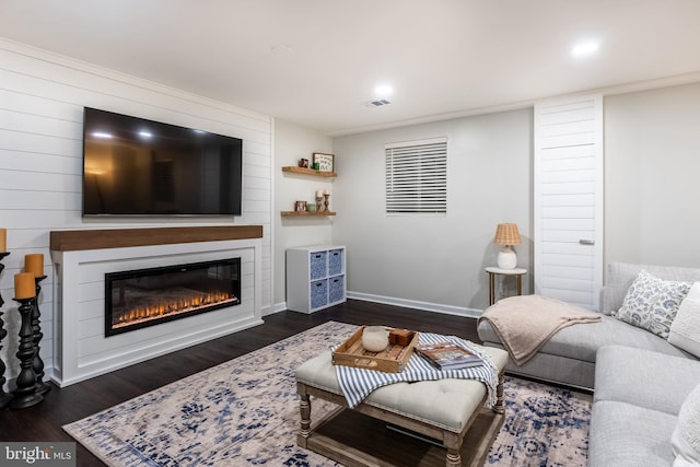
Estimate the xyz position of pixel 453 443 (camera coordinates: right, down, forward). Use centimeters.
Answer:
(44, 89, 155)

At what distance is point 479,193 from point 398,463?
133 inches

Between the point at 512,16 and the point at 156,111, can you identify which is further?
the point at 156,111

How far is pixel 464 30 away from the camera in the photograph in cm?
246

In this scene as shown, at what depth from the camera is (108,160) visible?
10.0 feet

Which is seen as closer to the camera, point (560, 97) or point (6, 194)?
point (6, 194)

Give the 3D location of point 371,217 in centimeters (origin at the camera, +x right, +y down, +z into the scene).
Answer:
(31, -24, 534)

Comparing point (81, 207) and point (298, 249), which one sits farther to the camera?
point (298, 249)

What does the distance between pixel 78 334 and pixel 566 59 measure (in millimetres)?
4372

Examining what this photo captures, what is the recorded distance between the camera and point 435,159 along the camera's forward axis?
15.6 ft

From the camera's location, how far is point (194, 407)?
2.42m

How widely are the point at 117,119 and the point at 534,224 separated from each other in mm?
4188

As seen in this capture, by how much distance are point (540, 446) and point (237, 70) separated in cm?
344

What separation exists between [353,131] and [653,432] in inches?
184

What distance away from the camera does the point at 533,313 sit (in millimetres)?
2852

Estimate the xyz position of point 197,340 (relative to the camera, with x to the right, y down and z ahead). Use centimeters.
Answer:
(-150, 106, 362)

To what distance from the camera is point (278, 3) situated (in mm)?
2158

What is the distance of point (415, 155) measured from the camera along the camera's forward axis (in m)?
4.92

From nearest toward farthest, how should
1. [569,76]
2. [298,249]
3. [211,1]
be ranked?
[211,1] < [569,76] < [298,249]

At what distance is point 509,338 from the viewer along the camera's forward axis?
278 cm

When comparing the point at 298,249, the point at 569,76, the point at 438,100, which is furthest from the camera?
the point at 298,249

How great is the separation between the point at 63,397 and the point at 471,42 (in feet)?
12.5

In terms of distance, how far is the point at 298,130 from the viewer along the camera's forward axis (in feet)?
16.7
